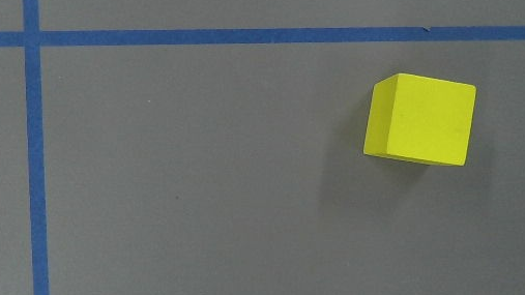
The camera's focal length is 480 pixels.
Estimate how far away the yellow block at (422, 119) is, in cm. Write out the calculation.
Actual size ≈ 6.6 cm
Edges: (369, 111), (470, 127)
Apparent size = √((470 − 369)² + (127 − 111)²) = 102 px
Distance = focal length × actual size ÷ apparent size = 480 × 6.6 ÷ 102 = 31.1 cm
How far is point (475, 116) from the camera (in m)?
0.34
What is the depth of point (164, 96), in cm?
32.5
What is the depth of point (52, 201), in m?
0.32
